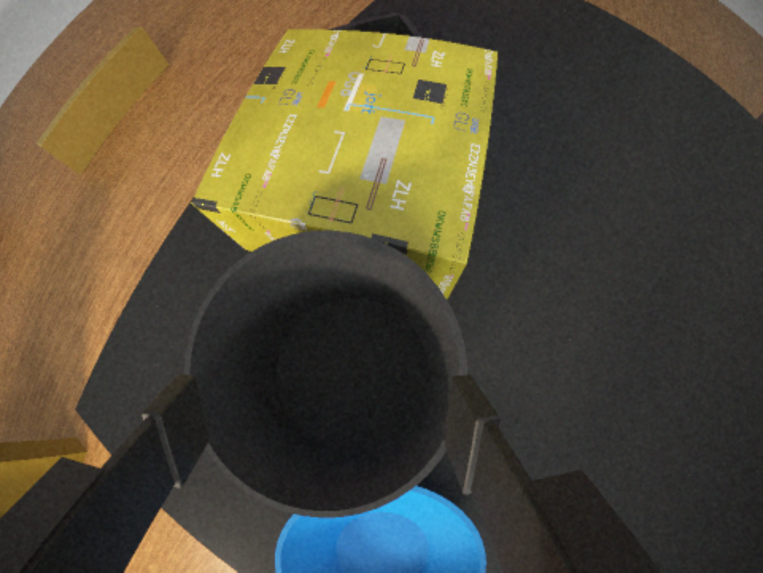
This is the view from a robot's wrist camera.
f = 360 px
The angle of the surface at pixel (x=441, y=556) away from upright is 43 deg.
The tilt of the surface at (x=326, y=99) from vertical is 90 deg.
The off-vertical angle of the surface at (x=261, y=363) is 2 deg.
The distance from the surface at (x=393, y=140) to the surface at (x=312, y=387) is 17.4 centimeters.
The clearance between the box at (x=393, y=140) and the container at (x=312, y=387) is 0.9 centimeters.
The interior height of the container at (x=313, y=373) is 10.9 centimeters.
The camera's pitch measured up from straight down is 15 deg.
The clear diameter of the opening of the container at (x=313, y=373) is 11.8 centimeters.
